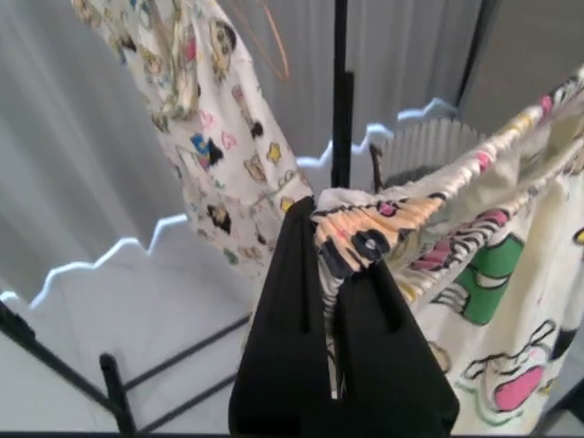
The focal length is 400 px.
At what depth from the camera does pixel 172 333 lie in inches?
46.81

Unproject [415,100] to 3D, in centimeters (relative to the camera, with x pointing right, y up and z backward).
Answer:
(59.0, 56.7, -189.9)

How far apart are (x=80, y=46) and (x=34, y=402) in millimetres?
968

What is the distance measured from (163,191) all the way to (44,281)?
0.51m

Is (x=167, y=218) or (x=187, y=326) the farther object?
(x=167, y=218)

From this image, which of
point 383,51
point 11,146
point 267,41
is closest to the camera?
point 11,146

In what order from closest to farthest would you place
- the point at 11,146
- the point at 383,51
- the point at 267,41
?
1. the point at 11,146
2. the point at 267,41
3. the point at 383,51

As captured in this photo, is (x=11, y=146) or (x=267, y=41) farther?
(x=267, y=41)

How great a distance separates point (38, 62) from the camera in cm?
95.7

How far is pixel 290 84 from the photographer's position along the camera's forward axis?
140.9cm

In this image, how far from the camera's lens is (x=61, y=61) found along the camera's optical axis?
980 millimetres

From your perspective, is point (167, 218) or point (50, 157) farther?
point (167, 218)

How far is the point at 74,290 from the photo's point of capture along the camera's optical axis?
1315mm

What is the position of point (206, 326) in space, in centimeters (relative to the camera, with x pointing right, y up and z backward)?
(-26.3, -33.1, -120.2)

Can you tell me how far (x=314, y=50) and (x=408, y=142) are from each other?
0.50 m

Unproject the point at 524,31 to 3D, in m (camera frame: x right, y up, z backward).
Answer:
(0.825, 0.667, -1.402)

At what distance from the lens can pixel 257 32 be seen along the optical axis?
1220 mm

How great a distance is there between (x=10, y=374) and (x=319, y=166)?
1291 millimetres

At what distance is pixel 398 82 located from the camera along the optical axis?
1.75 meters

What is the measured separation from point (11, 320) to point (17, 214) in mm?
641

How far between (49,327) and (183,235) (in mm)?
517

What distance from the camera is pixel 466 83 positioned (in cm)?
170.4

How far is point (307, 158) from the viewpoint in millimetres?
1698
